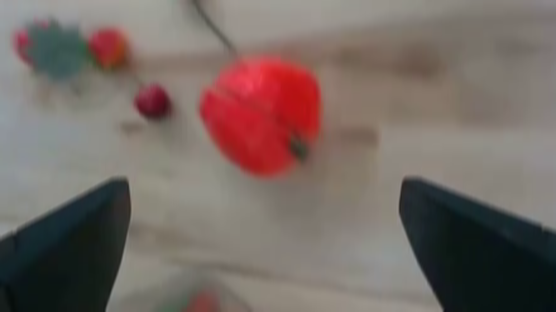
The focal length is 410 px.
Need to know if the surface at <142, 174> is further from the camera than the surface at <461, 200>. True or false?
True.
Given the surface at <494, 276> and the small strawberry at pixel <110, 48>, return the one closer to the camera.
The surface at <494, 276>.
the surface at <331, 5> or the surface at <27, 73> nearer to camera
The surface at <331, 5>.
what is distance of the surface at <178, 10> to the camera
25.0 cm.
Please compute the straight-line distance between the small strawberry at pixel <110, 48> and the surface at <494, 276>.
24.1 cm.
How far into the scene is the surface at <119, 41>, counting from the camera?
25.3 cm.
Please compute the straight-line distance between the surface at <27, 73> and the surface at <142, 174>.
12.5 cm.
